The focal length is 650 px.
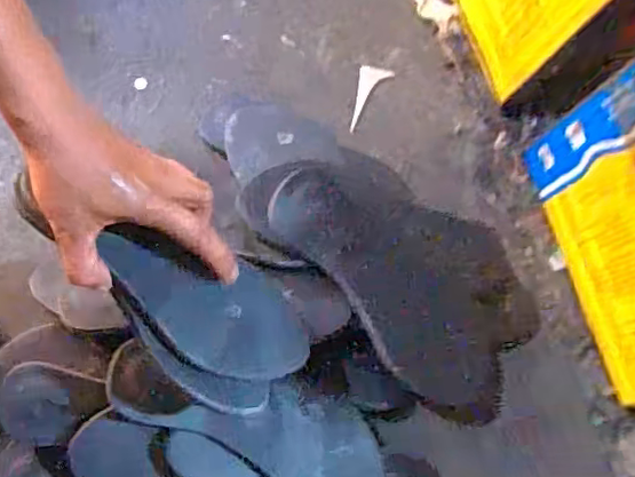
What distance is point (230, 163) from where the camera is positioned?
635mm

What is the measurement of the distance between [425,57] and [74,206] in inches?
17.69

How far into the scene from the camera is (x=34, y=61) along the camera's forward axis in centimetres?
35.1

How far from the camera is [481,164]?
2.326 feet

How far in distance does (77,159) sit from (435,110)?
16.48 inches

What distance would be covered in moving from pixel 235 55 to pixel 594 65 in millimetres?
326

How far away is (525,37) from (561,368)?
304 mm

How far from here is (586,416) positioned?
669 mm

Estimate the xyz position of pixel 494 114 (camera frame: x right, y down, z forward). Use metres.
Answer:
(0.161, -0.117, 0.719)

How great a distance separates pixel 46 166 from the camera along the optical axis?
0.377 m

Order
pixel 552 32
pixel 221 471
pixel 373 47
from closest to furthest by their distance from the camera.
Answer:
pixel 221 471 → pixel 552 32 → pixel 373 47

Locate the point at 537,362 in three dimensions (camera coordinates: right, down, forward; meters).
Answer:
(0.194, 0.118, 0.671)

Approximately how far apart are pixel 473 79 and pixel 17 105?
1.619 feet

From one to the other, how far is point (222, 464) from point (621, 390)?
359 mm

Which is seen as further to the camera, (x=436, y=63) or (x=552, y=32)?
(x=436, y=63)

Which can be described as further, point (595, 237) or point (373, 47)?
point (373, 47)

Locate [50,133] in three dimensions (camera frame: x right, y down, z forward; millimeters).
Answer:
(-157, -64, 369)

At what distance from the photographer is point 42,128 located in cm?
36.6

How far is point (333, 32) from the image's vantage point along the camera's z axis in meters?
0.723

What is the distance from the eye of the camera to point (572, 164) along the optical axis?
0.656 metres

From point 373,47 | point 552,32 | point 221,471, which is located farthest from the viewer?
point 373,47

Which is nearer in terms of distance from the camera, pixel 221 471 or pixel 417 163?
pixel 221 471

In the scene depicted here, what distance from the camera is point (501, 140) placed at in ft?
2.355
